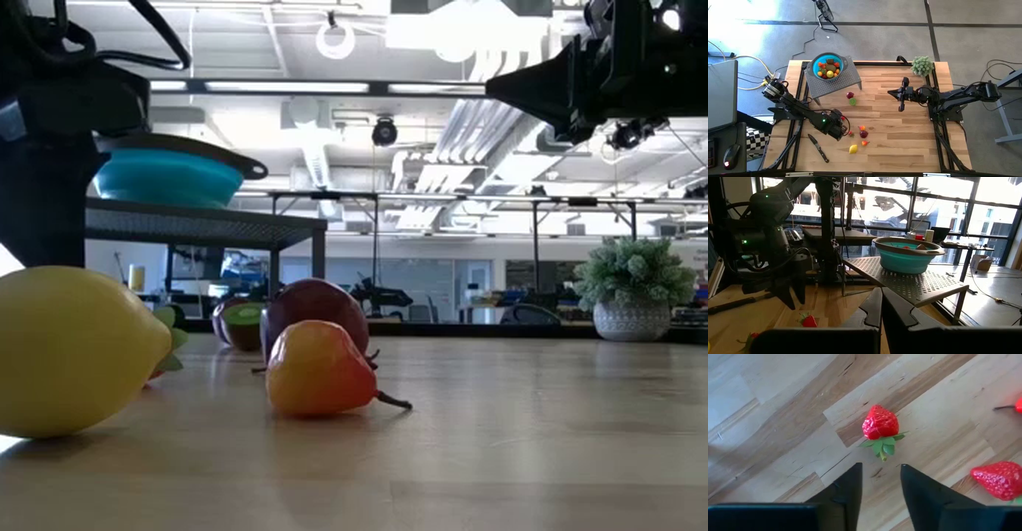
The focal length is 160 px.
In the gripper's forward direction, the gap from the tips to the strawberry at [879, 423] measures 1 inch.
The vertical component of the strawberry at [879, 423]'s offset from the gripper axis, in the wrist image, is 1 inch up.
